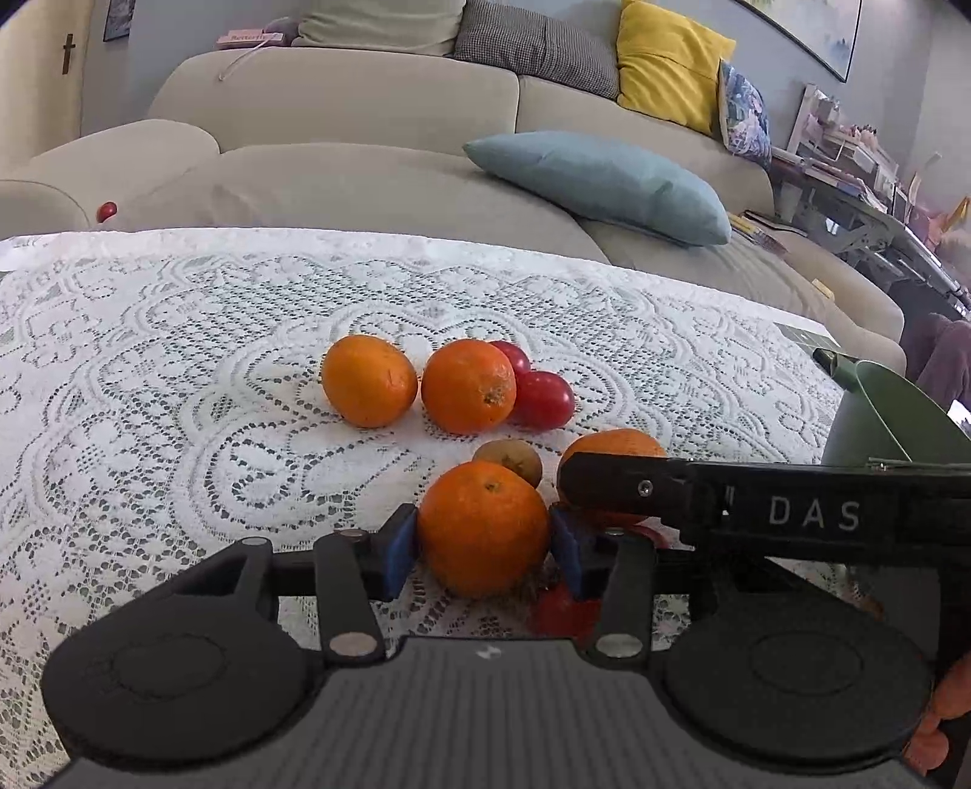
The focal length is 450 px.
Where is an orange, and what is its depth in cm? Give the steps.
Location: (483, 530)
Edge pixels: (437, 479), (523, 576)
Span in pixels = √((523 − 437)² + (576 − 479)²) = 130 px
Physical span ≈ 4.0 cm
Distance from the camera = focal length × physical span ÷ span in pixels = 450 × 4.0 ÷ 130 = 13.8 cm
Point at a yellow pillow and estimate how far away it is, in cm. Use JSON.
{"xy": [669, 59], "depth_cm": 98.6}
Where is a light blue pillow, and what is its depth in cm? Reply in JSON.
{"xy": [601, 179], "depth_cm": 62.6}
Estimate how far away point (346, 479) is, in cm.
17.9
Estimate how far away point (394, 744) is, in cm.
4.1
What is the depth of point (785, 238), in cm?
108.6
